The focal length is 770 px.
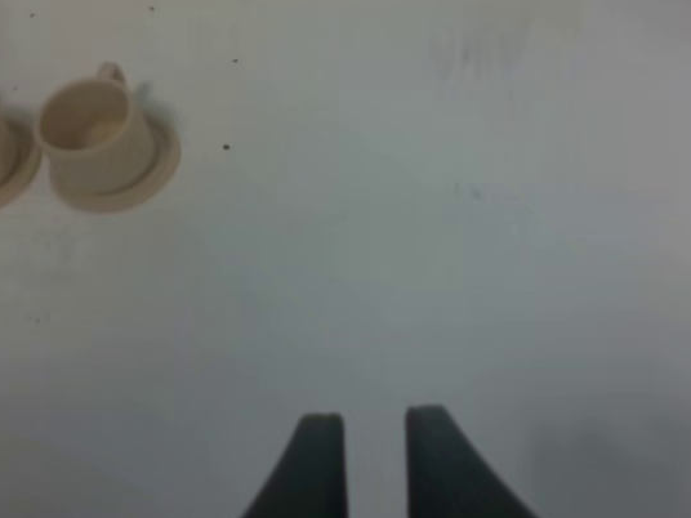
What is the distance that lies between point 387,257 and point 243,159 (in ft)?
0.362

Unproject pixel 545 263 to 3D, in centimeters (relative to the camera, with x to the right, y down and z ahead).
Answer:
(10.3, 0.2, 40.2)

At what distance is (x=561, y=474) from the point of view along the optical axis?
0.341m

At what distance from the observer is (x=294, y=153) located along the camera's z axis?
0.457 metres

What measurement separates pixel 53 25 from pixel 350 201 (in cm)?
25.8

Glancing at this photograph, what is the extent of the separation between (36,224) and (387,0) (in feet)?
0.875

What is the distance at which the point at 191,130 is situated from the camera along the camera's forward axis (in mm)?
473

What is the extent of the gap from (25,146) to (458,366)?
294 millimetres

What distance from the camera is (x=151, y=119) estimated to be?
0.478m

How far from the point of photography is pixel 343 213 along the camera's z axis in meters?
0.430

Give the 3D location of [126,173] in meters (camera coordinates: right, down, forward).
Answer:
(-0.124, -0.049, 0.440)

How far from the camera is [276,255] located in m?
0.418

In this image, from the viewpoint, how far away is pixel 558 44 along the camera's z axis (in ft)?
1.598

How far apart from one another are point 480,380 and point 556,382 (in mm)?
35

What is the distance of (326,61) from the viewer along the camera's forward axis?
494 mm

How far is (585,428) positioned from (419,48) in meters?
0.262

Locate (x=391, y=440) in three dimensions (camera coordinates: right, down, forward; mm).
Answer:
(21, 83, 357)

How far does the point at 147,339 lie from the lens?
1.300 ft

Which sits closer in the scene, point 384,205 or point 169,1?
point 384,205
